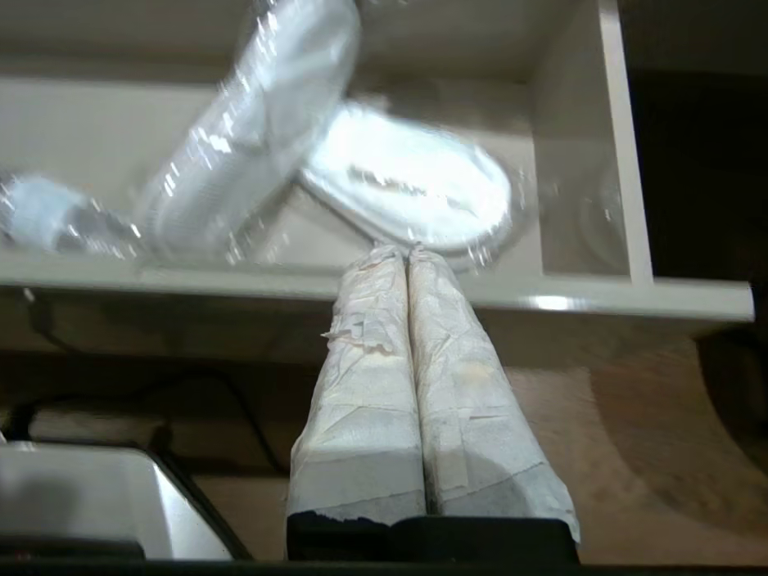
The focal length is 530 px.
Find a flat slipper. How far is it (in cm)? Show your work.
Position in the image: (413, 185)
Edges: (314, 149), (512, 222)
Size in pixels = √((512 - 314)² + (222 - 149)²) = 211 px
True size ≈ 19.4 cm
Depth = focal length · true size / size in pixels = 530 · 19.4 / 211 = 48.7 cm
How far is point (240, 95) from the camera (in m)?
0.403
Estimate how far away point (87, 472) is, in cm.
57.2
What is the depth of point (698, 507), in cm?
83.6
